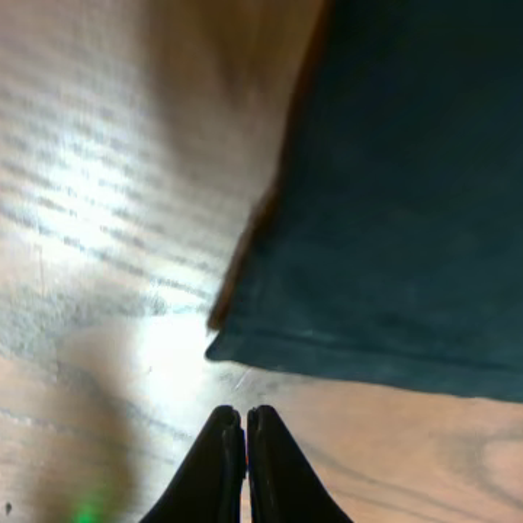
tool tip to the dark cloth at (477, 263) along axis: 8.0 centimeters
required lateral move for the dark cloth: right
